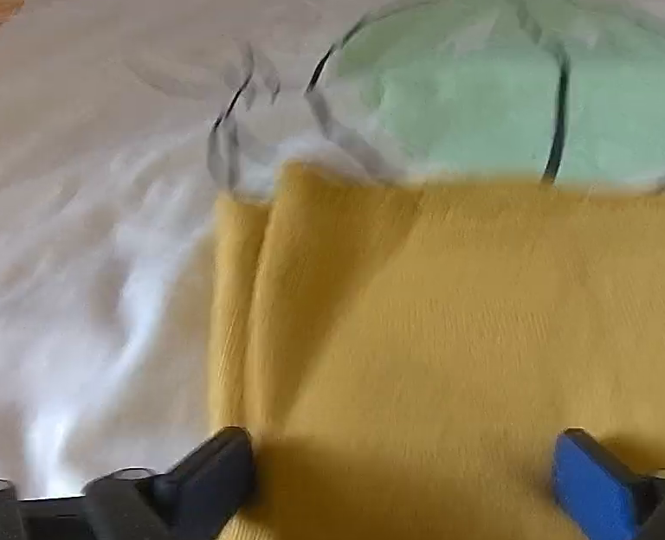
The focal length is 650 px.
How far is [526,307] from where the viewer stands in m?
0.183

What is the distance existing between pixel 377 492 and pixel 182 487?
0.051 meters

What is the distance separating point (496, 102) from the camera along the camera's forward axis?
300 millimetres

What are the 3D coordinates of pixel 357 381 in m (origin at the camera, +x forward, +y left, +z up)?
(0.165, -0.006, -0.029)

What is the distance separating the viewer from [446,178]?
10.05 inches

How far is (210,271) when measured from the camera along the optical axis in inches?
8.14

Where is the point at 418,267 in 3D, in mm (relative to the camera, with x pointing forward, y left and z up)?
(201, -27, 1)

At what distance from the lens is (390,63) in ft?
1.122

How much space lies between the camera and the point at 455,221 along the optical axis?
0.224 metres

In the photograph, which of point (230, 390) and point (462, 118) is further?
point (462, 118)

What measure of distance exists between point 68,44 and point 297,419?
0.342 m

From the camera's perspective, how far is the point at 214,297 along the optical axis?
0.192 m

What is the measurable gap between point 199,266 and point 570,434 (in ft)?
0.420

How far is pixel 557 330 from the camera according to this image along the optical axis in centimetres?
17.6

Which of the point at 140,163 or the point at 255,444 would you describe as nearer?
the point at 255,444

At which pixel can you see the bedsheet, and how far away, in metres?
(67,254), 0.224 metres

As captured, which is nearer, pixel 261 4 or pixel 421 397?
pixel 421 397

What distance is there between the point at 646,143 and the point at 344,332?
188 mm
